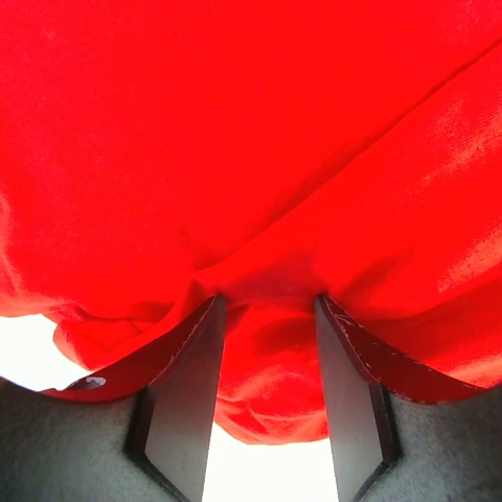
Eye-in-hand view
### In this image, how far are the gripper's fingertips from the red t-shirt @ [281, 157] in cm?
The gap is 5.7 cm.

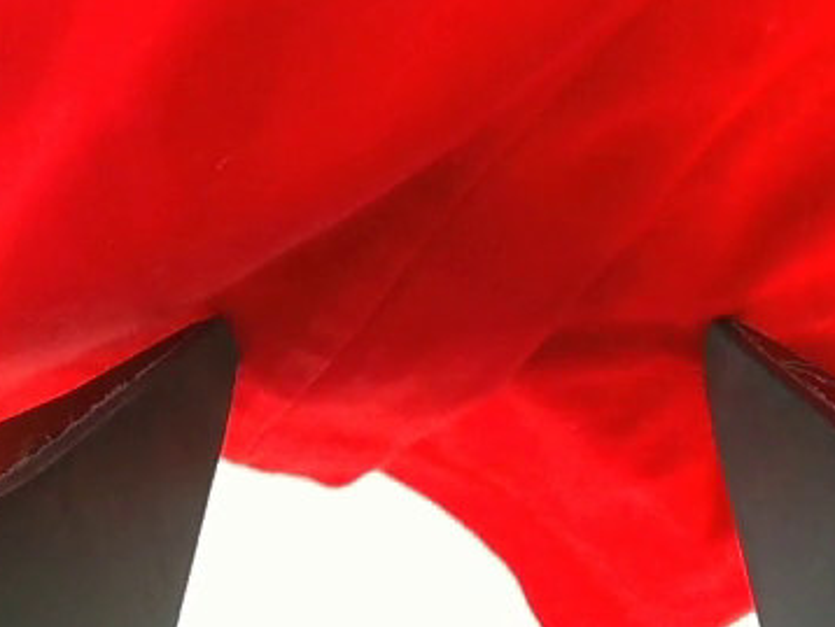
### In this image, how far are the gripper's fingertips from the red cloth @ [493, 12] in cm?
The gap is 5.7 cm.

